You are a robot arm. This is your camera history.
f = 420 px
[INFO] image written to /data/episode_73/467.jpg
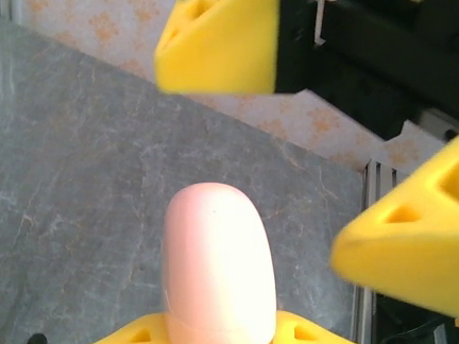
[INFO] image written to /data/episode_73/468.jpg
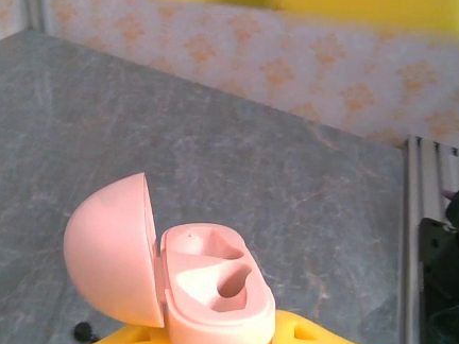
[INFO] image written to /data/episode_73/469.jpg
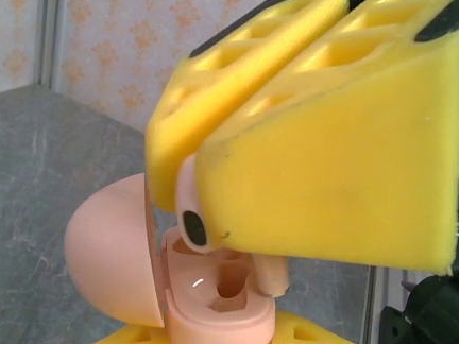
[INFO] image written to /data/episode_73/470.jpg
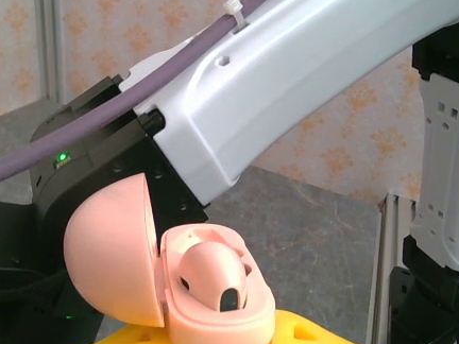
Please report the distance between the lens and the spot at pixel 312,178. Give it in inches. 31.5 in
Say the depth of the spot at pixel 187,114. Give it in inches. 6.4 in
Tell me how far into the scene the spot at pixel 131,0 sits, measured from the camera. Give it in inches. 30.4 in
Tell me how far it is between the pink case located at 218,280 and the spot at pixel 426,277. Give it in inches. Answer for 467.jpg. 1.9 in
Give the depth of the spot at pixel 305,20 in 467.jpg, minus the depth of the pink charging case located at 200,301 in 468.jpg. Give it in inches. 4.1 in
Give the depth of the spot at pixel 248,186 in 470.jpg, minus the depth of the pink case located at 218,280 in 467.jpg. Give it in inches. 24.9 in
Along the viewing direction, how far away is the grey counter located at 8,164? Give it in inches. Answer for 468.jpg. 19.2 in
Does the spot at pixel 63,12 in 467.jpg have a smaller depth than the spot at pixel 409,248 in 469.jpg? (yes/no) no
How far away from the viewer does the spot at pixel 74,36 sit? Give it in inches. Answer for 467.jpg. 30.4 in
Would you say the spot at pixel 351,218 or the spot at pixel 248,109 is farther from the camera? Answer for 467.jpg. the spot at pixel 248,109
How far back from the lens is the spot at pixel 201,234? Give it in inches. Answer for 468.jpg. 3.7 in
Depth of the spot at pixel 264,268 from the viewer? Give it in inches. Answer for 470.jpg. 21.2 in
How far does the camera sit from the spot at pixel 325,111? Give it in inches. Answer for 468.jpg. 28.9 in
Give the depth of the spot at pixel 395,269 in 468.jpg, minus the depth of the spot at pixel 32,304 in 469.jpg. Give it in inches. 2.9 in
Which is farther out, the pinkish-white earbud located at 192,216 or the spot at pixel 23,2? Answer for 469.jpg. the spot at pixel 23,2
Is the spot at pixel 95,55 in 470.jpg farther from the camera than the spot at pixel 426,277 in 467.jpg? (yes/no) yes
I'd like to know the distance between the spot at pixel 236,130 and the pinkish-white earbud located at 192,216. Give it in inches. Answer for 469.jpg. 0.6 in
